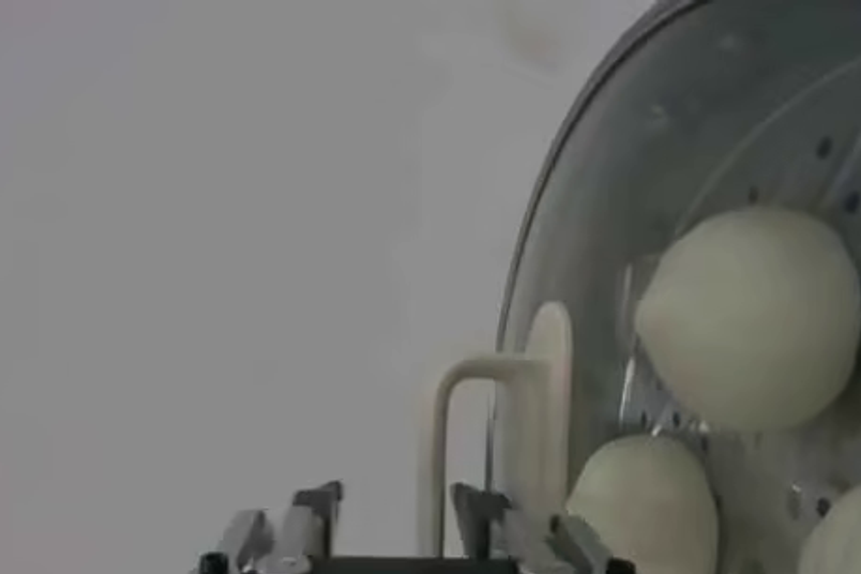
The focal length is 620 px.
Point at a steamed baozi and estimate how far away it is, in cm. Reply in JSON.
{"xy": [749, 316], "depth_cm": 20.1}
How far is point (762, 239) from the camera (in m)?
0.205
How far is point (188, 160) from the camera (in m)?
0.511
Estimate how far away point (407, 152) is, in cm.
53.2
